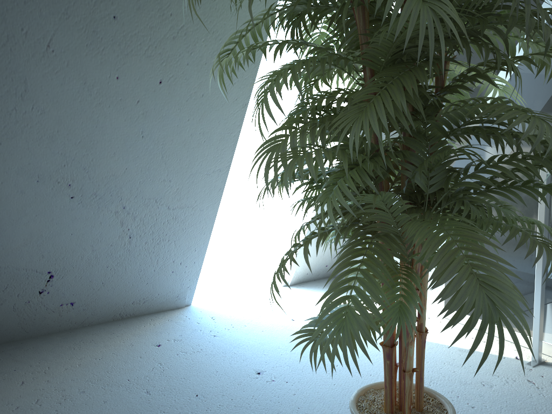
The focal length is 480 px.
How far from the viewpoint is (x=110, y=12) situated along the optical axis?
1.58 m

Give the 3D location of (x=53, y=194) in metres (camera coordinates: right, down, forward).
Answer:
(-0.92, -0.05, 1.98)

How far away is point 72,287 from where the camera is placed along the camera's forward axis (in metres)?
2.41

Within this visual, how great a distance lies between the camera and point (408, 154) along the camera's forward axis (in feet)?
3.64

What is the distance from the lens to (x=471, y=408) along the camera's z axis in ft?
5.78

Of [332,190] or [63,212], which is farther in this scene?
[63,212]

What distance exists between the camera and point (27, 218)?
78.8 inches

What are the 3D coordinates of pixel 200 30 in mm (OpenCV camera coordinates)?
(-280, -650, 1765)

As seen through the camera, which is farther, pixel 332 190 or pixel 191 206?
pixel 191 206

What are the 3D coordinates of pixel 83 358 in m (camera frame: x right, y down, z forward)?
(-0.91, 0.72, 2.27)

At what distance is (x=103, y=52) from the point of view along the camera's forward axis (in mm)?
1665

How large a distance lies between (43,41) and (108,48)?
0.20 meters

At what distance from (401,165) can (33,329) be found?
7.11 feet

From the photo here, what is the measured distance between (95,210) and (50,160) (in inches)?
13.3

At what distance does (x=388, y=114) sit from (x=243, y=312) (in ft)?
6.67

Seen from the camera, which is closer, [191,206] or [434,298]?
[191,206]

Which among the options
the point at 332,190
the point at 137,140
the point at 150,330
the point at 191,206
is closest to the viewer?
the point at 332,190

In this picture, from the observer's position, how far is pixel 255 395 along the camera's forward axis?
1889mm

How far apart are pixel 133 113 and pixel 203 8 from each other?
49 centimetres

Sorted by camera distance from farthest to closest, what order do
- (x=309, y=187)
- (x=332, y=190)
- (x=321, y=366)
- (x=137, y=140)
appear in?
1. (x=321, y=366)
2. (x=137, y=140)
3. (x=309, y=187)
4. (x=332, y=190)

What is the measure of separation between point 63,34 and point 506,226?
1441 mm

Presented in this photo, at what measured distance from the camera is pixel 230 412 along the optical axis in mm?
1780

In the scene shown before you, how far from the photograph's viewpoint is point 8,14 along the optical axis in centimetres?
146
